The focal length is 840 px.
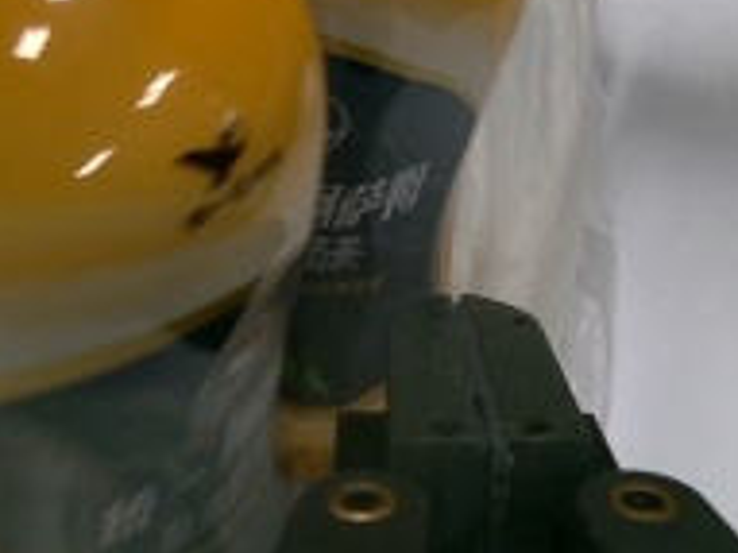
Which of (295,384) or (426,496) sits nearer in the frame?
(426,496)

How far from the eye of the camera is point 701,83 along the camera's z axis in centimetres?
30.2

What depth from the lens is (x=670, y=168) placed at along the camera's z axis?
0.269 meters

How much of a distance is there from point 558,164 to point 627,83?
57mm

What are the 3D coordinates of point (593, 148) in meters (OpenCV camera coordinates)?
(0.072, -0.041, 0.272)

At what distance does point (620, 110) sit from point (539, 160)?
4.5 centimetres

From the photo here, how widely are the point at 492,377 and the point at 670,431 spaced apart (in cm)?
13.5

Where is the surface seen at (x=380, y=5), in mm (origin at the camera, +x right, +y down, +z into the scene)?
(1, -32, 101)

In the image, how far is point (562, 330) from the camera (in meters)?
0.221

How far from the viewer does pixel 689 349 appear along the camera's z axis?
8.69 inches

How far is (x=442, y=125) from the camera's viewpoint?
4.81 inches

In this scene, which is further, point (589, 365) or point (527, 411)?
point (589, 365)

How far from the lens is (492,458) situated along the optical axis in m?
0.074

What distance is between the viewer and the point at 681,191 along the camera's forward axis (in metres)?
0.262

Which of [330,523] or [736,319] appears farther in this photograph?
[736,319]

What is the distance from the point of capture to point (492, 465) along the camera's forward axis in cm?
7.4

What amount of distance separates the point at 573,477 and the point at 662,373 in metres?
0.152
